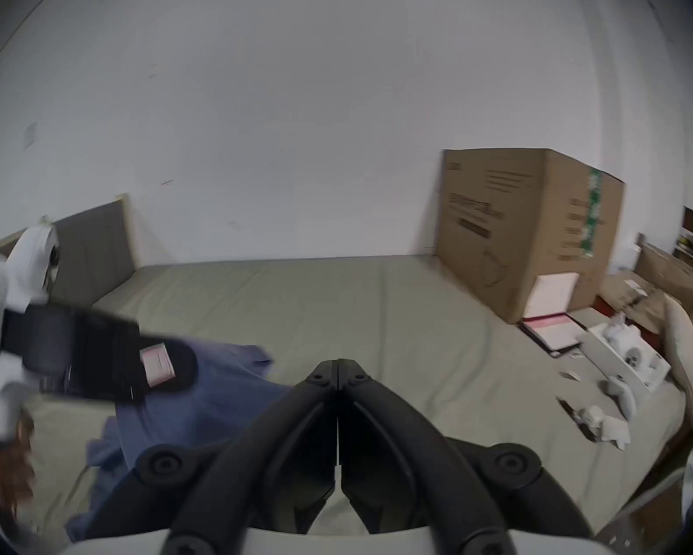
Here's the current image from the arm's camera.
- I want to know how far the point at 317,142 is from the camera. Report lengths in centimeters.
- 90.2 cm.
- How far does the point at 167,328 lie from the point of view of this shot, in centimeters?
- The camera is 57.7 cm from the point at 167,328.
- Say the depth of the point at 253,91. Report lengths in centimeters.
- Depth: 77.3 cm.
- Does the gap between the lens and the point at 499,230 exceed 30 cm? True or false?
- true
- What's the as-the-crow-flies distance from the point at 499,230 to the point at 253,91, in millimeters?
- Roughly 1056 mm in a straight line.
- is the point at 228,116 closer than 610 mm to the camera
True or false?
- false
